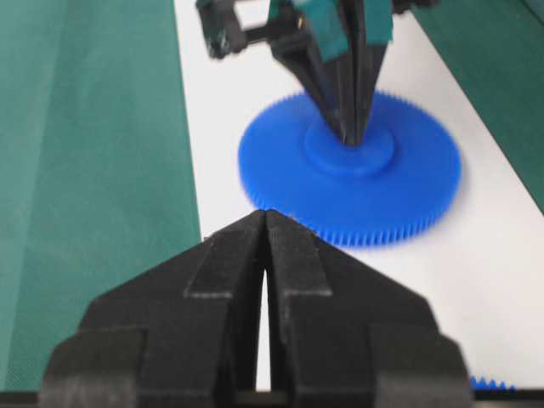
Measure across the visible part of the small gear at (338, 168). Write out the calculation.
Actual size ≈ 14.4 cm
Endpoints: (240, 171), (461, 166)
Size in pixels = √((461 − 240)² + (171 − 166)²) = 221 px
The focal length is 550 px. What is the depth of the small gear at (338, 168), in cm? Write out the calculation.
Depth = focal length × actual size ÷ size in pixels = 550 × 14.4 ÷ 221 = 35.8 cm
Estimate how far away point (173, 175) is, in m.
0.39
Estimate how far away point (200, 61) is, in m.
0.47
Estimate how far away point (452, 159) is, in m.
0.36
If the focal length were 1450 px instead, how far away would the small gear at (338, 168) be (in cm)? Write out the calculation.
Depth = focal length × actual size ÷ size in pixels = 1450 × 14.4 ÷ 221 = 94.5 cm
